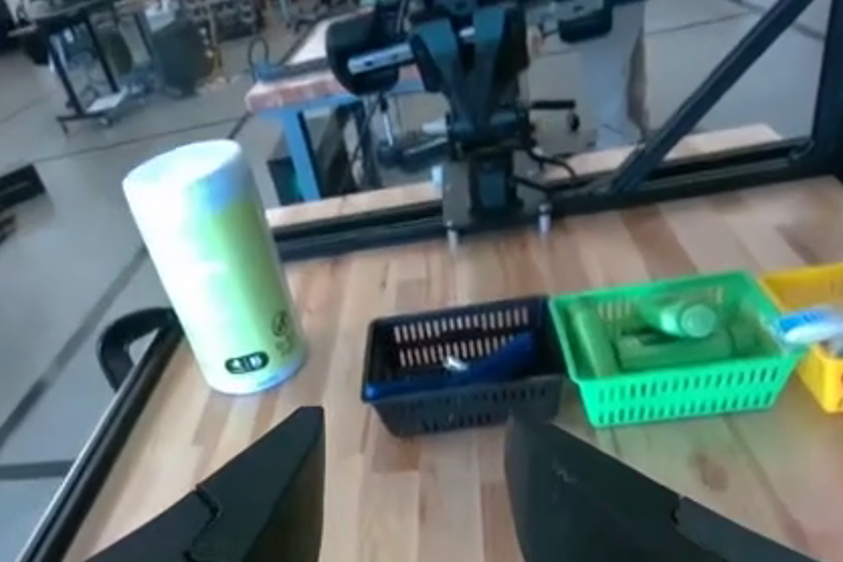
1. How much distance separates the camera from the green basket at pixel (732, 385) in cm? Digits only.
45
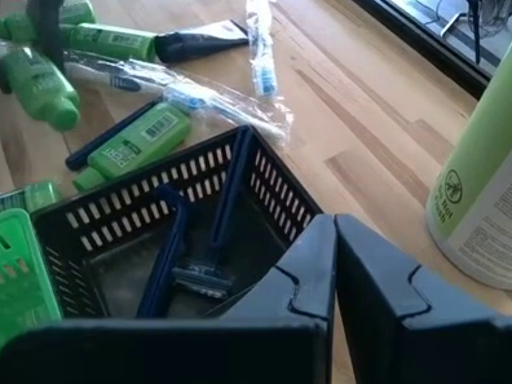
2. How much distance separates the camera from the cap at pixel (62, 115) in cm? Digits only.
31
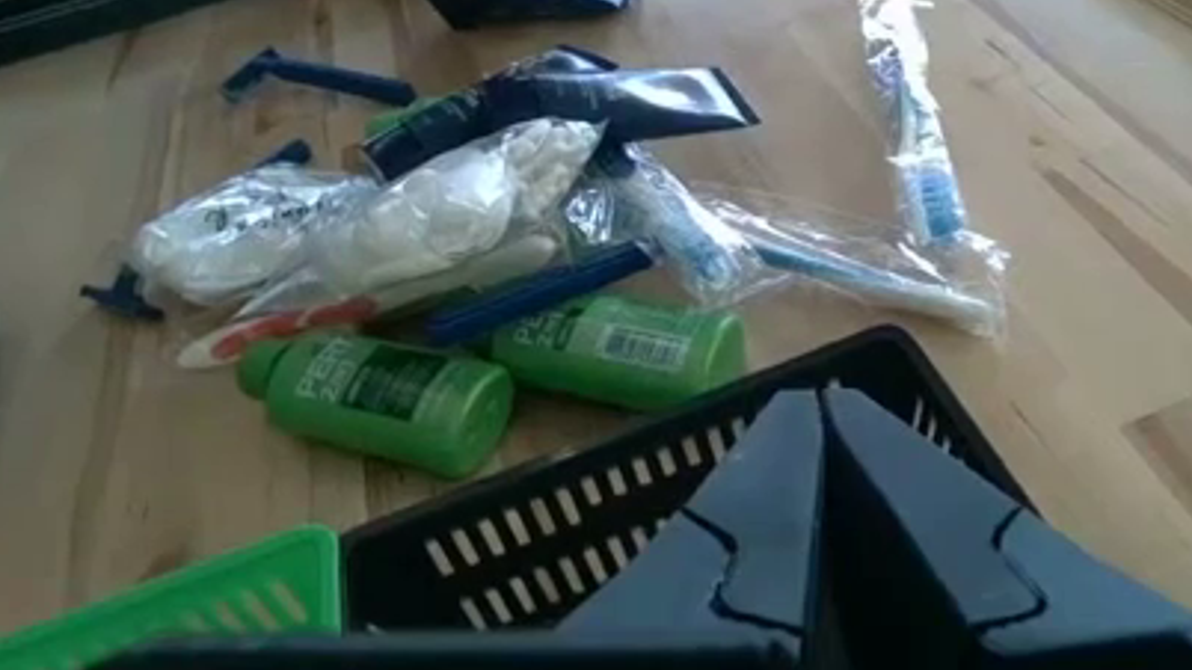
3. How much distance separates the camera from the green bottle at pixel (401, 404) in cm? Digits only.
30
